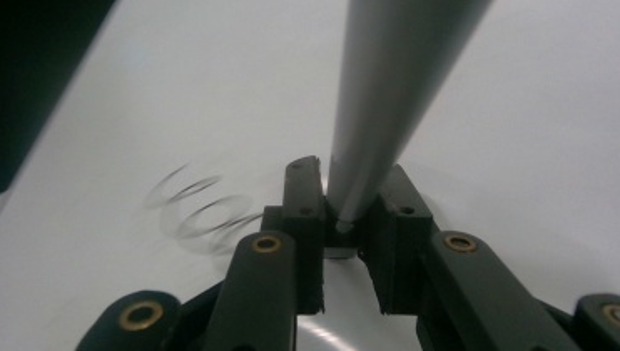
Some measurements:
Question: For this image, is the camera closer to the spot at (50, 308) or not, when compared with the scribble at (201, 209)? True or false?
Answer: false

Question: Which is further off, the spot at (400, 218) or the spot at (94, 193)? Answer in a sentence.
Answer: Looking at the spot at (400, 218) and the spot at (94, 193), the one further back is the spot at (94, 193).

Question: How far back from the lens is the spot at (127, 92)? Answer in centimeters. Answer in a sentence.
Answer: From where the picture was taken, the spot at (127, 92) is about 21.4 cm away.

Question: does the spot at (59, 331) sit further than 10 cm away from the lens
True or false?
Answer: true

